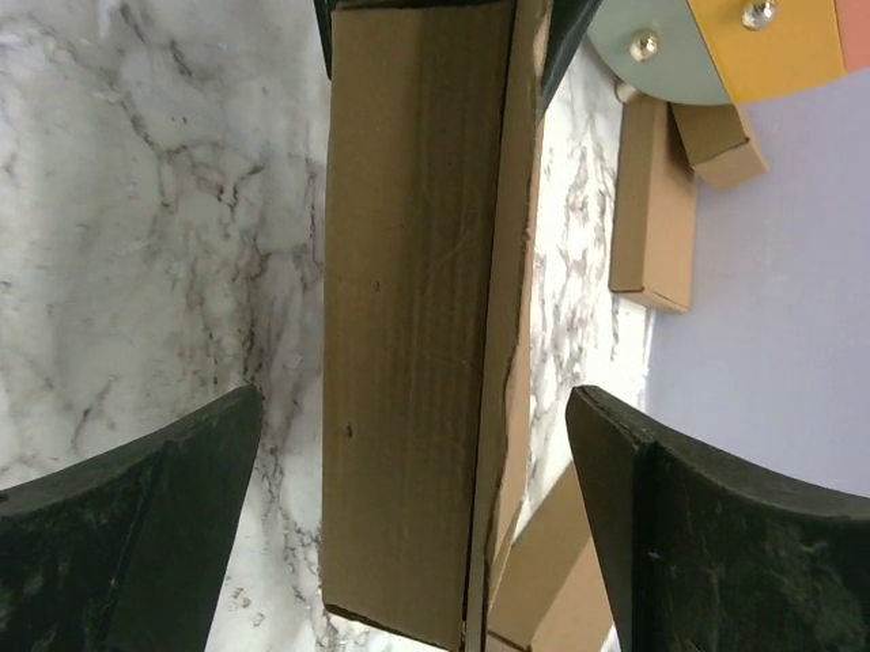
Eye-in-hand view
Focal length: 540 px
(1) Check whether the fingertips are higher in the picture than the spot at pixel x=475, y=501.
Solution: Yes.
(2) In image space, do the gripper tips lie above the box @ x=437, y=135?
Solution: No.
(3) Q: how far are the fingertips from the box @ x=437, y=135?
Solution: 6.8 centimeters.
